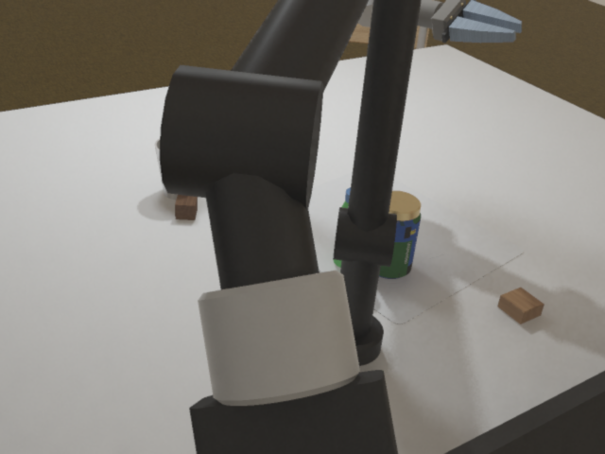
Behind the block at (x=185, y=207), at a greater camera distance, sits the point at (x=458, y=62), by 75.3 centimetres.
Behind the point at (x=185, y=83), at a greater camera distance, sits the point at (x=550, y=336), by 66.8 centimetres.
Behind the point at (x=303, y=93), at a greater camera distance, sits the point at (x=362, y=249), by 50.4 centimetres.
Behind the point at (x=173, y=82), at a greater camera distance, sits the point at (x=185, y=212), by 84.2 centimetres.
